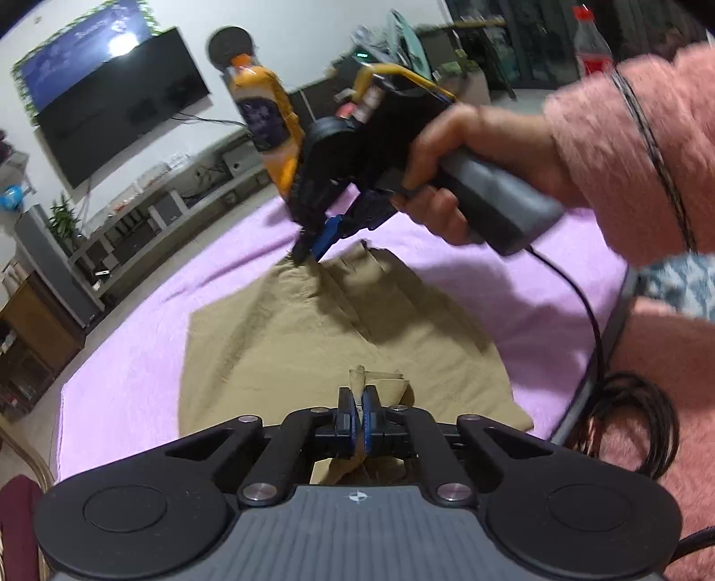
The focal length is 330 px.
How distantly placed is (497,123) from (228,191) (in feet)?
7.890

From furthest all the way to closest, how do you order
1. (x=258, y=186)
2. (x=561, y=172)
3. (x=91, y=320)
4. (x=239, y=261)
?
(x=258, y=186) > (x=91, y=320) > (x=239, y=261) > (x=561, y=172)

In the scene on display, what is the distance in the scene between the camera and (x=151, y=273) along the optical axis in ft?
6.290

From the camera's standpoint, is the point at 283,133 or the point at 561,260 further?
the point at 283,133

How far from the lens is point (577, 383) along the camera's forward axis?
17.1cm

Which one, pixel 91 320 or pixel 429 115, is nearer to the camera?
pixel 429 115

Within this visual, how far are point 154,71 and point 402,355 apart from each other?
8.484 ft

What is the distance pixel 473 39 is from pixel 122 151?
2.890 meters

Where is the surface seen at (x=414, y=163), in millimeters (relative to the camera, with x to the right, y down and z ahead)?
(35, -94, 190)

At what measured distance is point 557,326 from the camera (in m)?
0.205

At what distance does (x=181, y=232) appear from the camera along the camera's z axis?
207.1cm

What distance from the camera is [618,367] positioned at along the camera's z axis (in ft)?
0.541

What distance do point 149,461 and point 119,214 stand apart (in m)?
2.308

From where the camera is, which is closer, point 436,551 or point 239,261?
point 436,551

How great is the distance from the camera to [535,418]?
0.555ft

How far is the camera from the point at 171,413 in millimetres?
288

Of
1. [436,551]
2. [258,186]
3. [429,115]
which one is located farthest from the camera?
[258,186]

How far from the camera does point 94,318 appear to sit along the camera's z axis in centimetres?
177.1

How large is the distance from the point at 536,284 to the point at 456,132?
138mm

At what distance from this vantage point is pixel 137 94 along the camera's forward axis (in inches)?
59.40

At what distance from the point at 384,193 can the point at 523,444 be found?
20.9 centimetres

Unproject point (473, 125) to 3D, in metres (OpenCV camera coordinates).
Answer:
(0.068, -0.112, 0.166)

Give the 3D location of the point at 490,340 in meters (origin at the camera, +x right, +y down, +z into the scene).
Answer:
(0.089, 0.018, 0.212)
